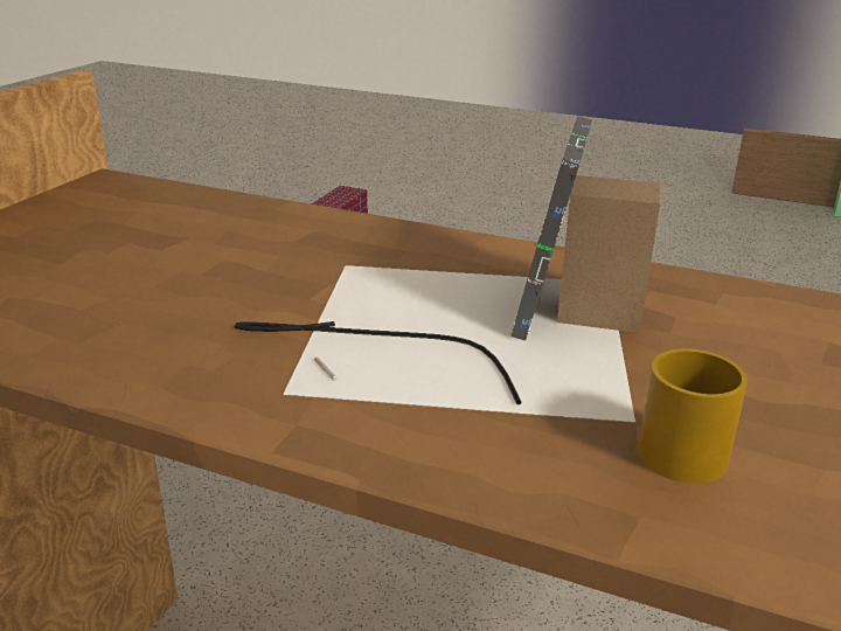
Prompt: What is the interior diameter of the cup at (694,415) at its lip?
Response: 6.1 centimeters

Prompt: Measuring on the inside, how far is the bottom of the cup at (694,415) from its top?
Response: 7.5 centimeters

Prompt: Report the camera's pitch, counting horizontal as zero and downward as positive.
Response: 28 deg

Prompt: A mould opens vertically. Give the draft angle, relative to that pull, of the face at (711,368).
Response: 0 deg

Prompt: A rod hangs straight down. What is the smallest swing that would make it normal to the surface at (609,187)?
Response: 0 deg

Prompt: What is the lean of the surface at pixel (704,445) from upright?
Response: 0 deg

